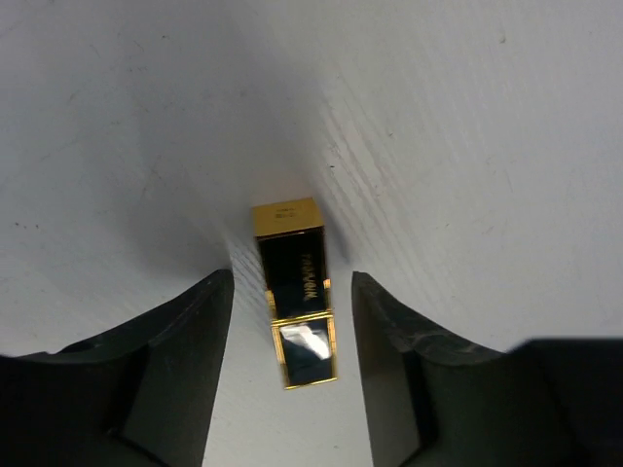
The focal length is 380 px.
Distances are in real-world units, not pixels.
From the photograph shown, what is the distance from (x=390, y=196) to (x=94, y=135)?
105mm

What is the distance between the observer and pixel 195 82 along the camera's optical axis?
11.8 cm

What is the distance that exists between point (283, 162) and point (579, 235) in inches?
5.59

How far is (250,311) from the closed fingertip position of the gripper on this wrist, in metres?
0.028

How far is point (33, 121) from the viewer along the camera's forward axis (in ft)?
0.379

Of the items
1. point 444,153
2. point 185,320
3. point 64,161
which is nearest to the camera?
point 185,320

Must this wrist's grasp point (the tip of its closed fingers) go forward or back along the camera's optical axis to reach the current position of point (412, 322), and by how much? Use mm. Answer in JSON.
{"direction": "back", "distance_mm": 58}

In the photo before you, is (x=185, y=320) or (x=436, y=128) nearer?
(x=185, y=320)

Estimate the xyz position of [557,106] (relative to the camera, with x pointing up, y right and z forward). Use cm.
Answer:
(4.9, 9.5, 14.2)

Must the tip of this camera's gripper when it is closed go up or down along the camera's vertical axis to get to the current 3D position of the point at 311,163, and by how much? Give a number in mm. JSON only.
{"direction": "up", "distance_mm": 43}

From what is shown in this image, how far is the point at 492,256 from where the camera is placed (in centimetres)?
17.1

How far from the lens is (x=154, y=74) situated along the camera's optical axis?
0.378 ft

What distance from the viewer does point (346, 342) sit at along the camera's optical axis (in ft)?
0.598

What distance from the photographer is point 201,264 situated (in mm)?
149

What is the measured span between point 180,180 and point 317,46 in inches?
2.49

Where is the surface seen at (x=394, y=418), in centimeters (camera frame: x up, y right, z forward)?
(-3.7, 1.8, 7.7)

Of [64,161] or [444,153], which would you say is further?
[444,153]

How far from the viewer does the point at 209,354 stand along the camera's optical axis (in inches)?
4.67

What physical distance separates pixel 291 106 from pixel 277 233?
43 mm

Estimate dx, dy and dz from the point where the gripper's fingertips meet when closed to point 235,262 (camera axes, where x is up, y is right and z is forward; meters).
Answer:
(0.007, -0.022, 0.002)

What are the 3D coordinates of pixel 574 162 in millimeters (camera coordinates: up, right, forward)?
(31, 111, 155)

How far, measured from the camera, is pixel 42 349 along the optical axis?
0.512 feet

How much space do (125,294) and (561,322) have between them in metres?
0.215

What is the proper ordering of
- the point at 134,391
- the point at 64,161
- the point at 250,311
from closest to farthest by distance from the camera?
the point at 134,391 → the point at 64,161 → the point at 250,311

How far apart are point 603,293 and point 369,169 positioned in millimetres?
151

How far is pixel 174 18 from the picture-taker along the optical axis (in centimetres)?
10.9

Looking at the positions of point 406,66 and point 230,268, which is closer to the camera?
point 406,66
